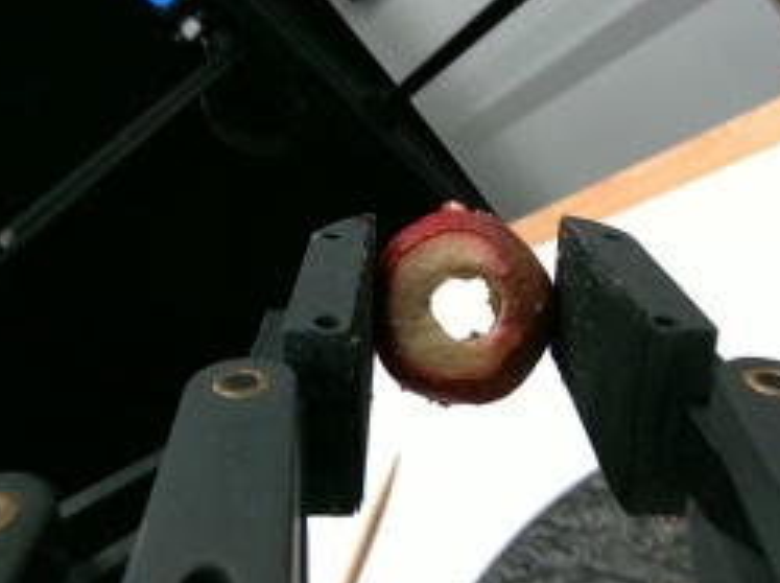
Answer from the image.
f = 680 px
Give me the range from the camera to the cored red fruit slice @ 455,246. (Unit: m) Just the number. 0.104
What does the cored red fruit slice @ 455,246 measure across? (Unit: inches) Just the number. 1.0
